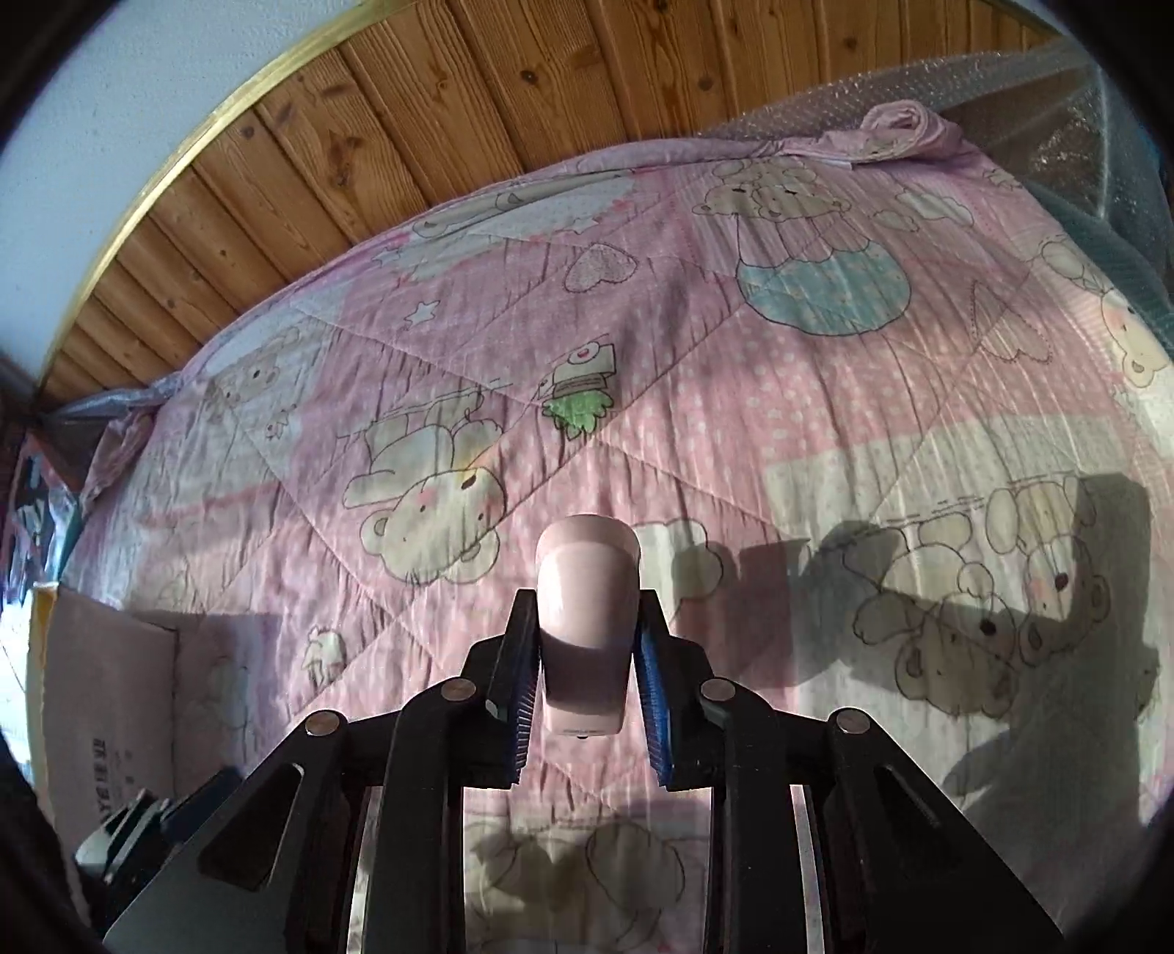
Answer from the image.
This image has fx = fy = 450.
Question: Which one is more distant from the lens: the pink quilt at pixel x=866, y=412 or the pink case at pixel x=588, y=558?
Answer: The pink quilt, it's more distant.

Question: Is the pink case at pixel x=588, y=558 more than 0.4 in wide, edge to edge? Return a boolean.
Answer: true

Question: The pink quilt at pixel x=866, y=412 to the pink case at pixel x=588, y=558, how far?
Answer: Straight line: 0.157 m.

